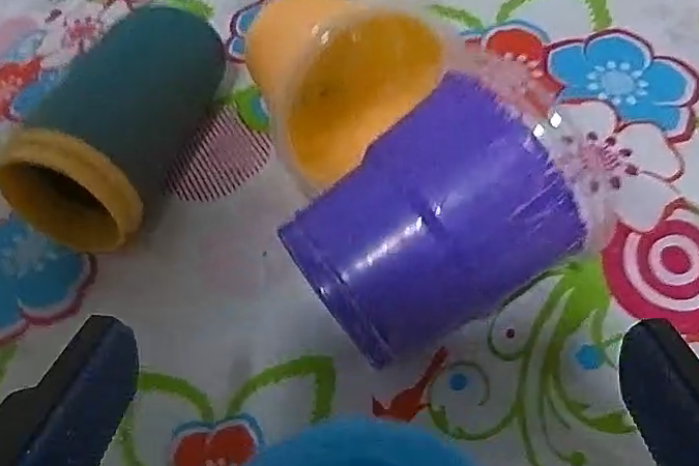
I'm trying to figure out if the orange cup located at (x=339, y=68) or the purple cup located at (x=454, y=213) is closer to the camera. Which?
Checking the orange cup located at (x=339, y=68) against the purple cup located at (x=454, y=213), the one with less depth is the purple cup.

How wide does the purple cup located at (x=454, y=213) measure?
Measured across, the purple cup located at (x=454, y=213) comes to 7.1 centimetres.

